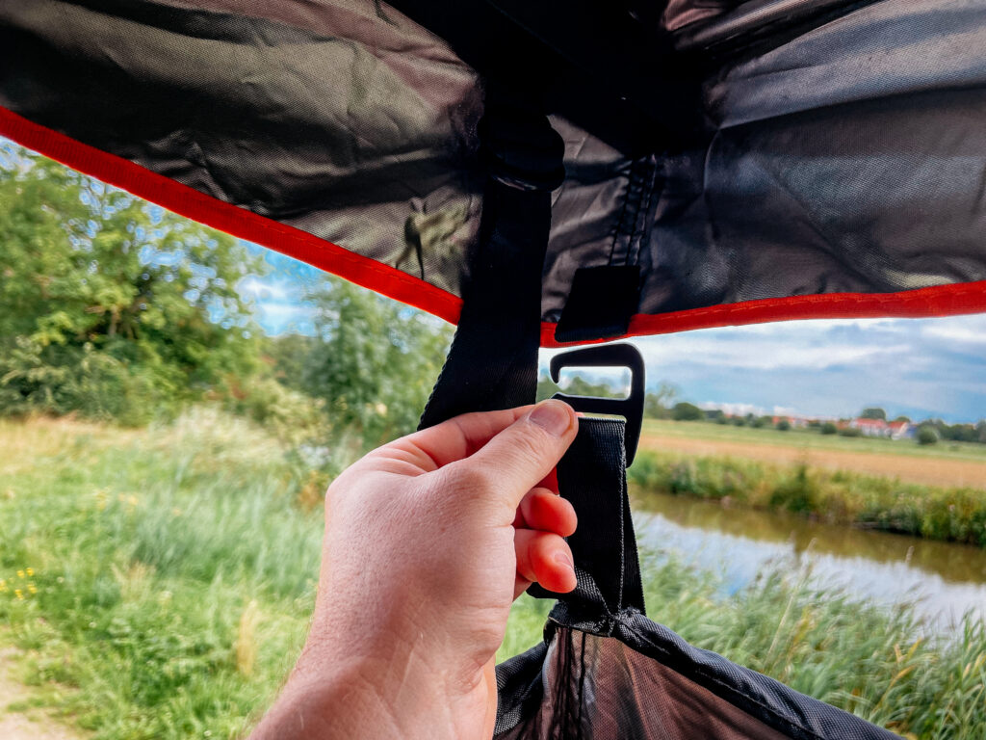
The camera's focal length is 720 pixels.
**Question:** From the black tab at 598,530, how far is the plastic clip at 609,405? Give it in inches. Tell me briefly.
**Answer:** About 2.1 inches.

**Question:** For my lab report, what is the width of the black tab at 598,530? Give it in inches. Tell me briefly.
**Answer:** Just about 1.0 inches.

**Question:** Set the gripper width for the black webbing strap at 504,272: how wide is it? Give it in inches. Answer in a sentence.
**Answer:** It measures about 1.1 inches.

